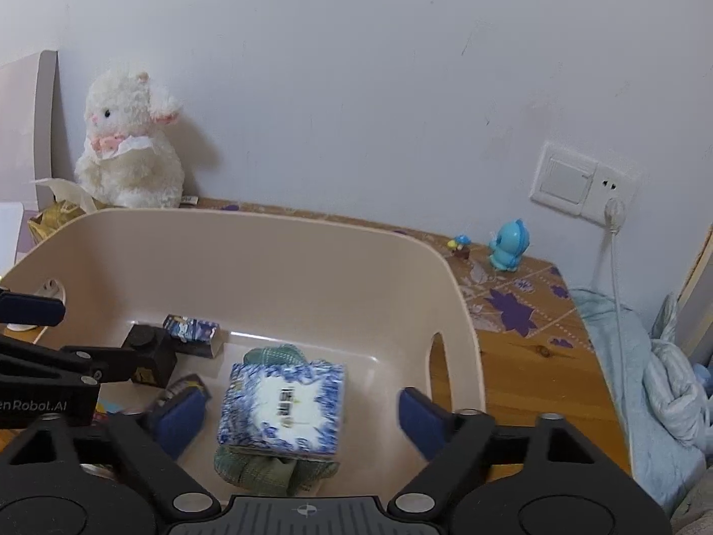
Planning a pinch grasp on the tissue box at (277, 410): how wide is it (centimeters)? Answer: 5.9 cm.
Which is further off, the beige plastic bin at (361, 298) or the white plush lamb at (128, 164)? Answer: The white plush lamb.
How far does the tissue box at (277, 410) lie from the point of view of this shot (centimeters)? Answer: 17.8 cm.
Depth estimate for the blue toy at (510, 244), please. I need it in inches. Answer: 16.8 in.
